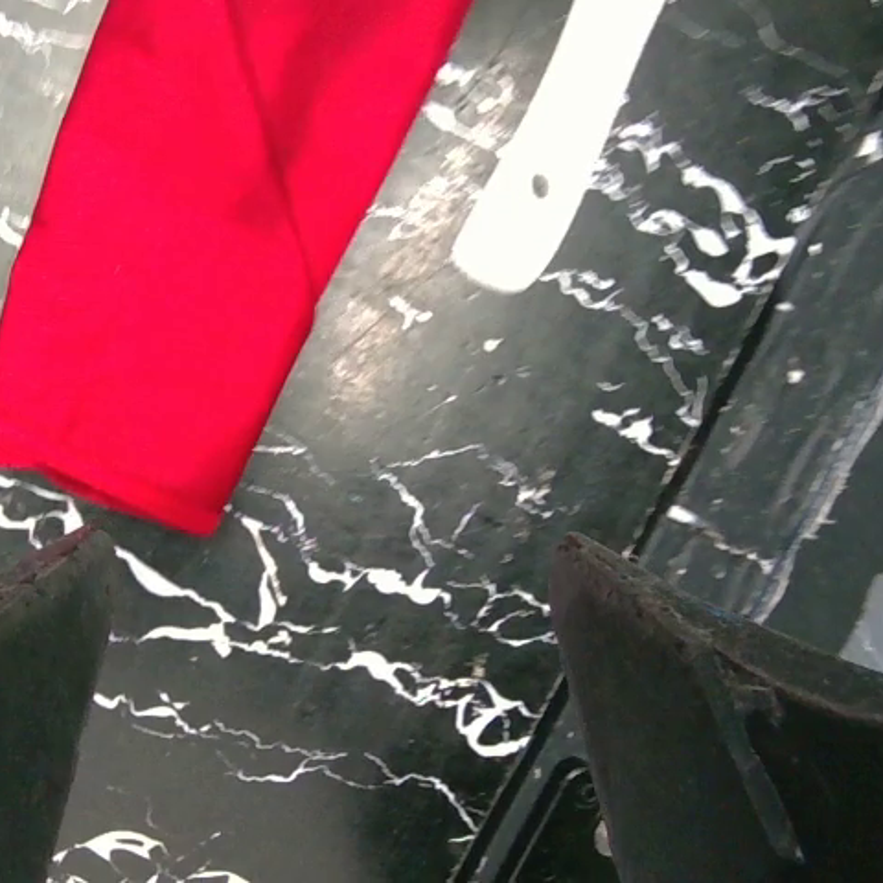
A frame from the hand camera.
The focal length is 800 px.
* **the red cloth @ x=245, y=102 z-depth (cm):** 23.9
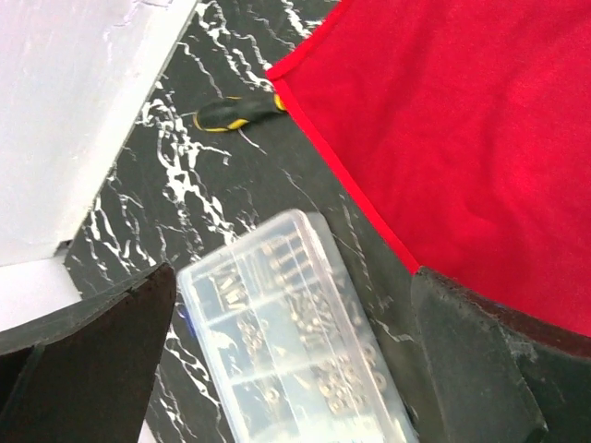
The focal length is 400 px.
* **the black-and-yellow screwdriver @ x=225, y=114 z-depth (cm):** 31.7
